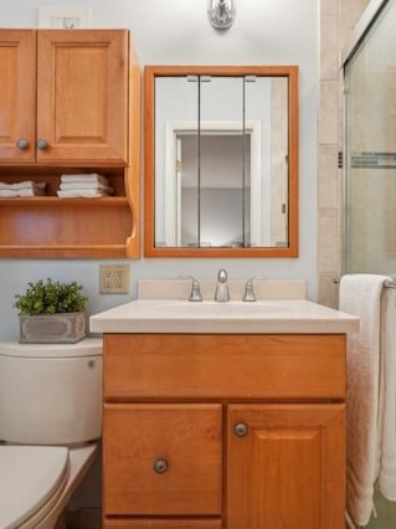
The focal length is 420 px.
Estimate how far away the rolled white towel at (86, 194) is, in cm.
152.7
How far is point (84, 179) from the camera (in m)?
1.537
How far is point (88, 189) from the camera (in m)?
1.531
